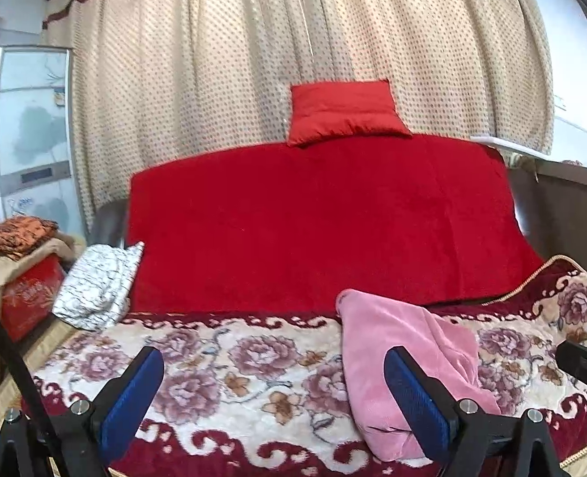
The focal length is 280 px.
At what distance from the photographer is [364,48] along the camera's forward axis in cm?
95.2

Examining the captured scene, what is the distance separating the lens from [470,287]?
615 mm

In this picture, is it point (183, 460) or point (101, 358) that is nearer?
point (183, 460)

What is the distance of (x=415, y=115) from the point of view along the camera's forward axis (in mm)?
967

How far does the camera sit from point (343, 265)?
712mm

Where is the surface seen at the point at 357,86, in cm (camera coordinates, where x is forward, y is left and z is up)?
(95.2, -26.1, 61.2)

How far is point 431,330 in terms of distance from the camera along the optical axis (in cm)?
38.1

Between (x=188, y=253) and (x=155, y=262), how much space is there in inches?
4.96

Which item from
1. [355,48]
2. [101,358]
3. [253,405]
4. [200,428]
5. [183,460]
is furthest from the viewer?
[355,48]

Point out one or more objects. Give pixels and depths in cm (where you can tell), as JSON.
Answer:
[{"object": "red velvet throw", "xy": [318, 223], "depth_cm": 76.2}, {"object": "crumpled white patterned cloth", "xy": [103, 286], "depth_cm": 67.6}, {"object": "red box", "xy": [31, 295]}, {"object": "floral blanket", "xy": [228, 366], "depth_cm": 45.5}, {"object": "small red cushion", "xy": [345, 111], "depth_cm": 85.7}]

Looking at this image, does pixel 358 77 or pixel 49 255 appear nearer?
pixel 49 255

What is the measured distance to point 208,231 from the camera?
2.639 feet

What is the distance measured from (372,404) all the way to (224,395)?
0.806 ft

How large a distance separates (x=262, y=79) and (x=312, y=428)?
1134 millimetres

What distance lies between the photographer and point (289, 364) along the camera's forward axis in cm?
46.8

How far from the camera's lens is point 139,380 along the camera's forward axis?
77 millimetres

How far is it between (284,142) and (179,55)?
2.201ft

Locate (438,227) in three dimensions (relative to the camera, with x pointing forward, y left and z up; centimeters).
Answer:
(69.0, -40.6, 4.0)
